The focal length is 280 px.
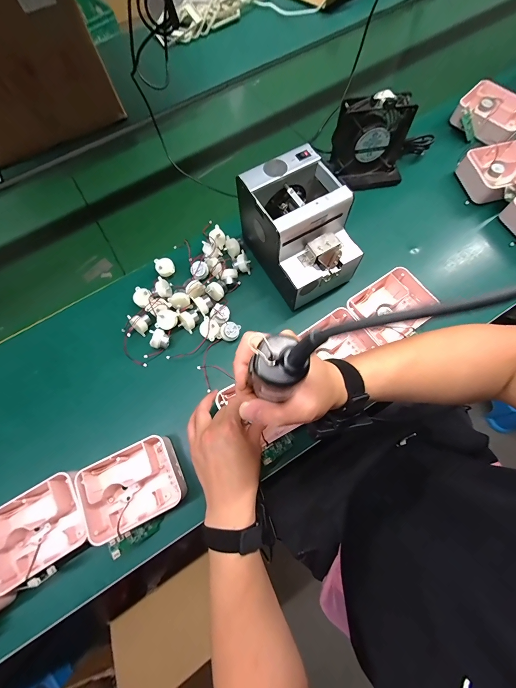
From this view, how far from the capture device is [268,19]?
0.821m

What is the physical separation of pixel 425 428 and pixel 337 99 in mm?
732

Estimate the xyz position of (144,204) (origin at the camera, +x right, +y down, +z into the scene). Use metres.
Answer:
(-0.273, -0.336, 0.677)

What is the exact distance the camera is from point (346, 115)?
471 mm

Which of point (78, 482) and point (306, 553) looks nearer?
point (78, 482)

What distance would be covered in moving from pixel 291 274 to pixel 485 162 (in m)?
0.475

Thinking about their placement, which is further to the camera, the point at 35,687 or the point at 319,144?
the point at 35,687

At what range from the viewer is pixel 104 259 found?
56.4cm

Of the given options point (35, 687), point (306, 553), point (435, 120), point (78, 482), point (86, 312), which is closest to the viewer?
point (78, 482)

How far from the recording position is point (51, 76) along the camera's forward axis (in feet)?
1.929

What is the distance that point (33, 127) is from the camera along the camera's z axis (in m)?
0.628

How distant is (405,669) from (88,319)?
0.610 m

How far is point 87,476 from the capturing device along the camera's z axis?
1.281 ft

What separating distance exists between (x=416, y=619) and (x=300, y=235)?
41.7cm

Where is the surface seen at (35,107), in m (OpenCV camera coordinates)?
(-0.481, -0.512, 0.609)

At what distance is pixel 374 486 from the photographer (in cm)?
41.4

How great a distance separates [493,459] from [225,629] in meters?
0.519

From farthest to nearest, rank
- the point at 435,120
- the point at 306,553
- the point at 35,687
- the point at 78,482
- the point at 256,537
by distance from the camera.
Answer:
1. the point at 35,687
2. the point at 435,120
3. the point at 306,553
4. the point at 78,482
5. the point at 256,537

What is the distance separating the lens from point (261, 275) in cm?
52.1

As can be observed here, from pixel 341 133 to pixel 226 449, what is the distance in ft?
1.841

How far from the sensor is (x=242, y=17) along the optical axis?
83.6cm

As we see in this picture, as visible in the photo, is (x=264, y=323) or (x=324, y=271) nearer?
(x=324, y=271)

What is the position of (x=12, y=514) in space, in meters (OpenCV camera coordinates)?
(-0.350, 0.242, 0.400)
